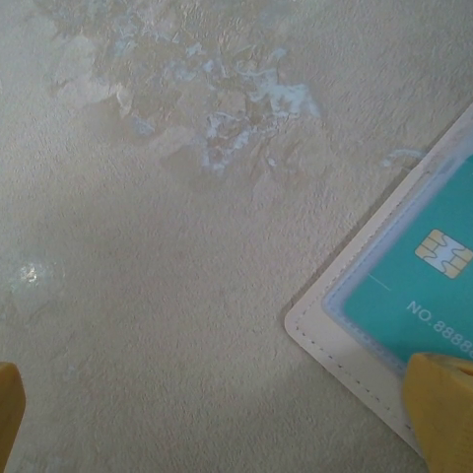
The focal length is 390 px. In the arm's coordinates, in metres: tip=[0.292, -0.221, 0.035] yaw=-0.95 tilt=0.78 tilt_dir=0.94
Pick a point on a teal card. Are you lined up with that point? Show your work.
Teal card: pixel (444, 291)
Spot straight below the gripper: (229, 369)
Gap right in the picture ≈ 0.058 m
Gap up in the picture ≈ 0.020 m
Picture right, in the arm's axes = (cos(yaw), sin(yaw)) = (cos(-0.95), sin(-0.95)) = (0.582, -0.813)
Picture up, in the arm's axes = (-sin(yaw), cos(yaw)) = (0.813, 0.582)
Move = gap right × picture right + gap up × picture up = 0.058 × (0.582, -0.813) + 0.020 × (0.813, 0.582) = (0.050, -0.036) m
Target = tip + move = (0.292, -0.221) + (0.050, -0.036) = (0.342, -0.257) m
Distance to move = √(0.050² + (-0.036)²) = 0.062 m
Lined up (within 0.02 m)? 0.062 ≥ 0.02, so no
